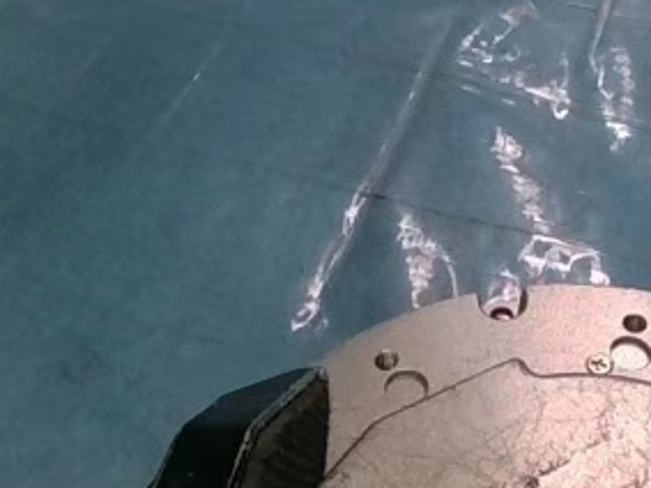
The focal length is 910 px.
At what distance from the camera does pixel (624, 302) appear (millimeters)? The camera sees pixel (624, 302) at a depth of 106 mm.
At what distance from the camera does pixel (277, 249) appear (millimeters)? The camera sees pixel (277, 249) at a depth of 167 mm.
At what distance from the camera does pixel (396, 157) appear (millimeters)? The camera sees pixel (396, 157) at a depth of 181 mm.
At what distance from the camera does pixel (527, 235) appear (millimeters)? The camera sees pixel (527, 235) at a depth of 168 mm.
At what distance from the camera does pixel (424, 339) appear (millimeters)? The camera sees pixel (424, 339) at a depth of 108 mm.
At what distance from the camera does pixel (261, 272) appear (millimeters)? The camera sees pixel (261, 272) at a depth of 163 mm.
